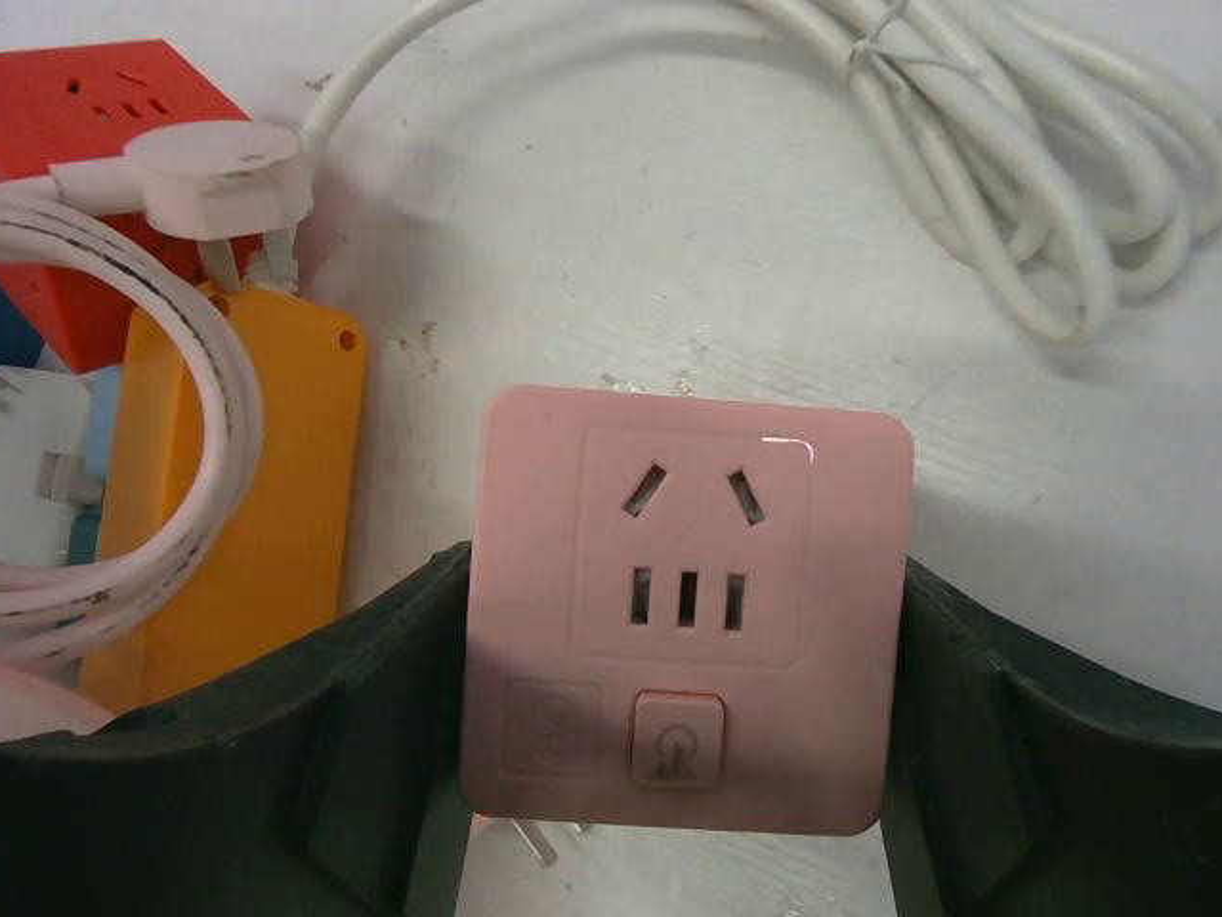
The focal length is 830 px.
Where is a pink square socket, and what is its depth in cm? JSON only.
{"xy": [686, 553], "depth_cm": 10.6}
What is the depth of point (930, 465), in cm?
19.3
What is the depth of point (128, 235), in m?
0.192
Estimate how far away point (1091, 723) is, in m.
0.067
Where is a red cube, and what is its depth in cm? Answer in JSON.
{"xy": [60, 134], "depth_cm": 19.0}
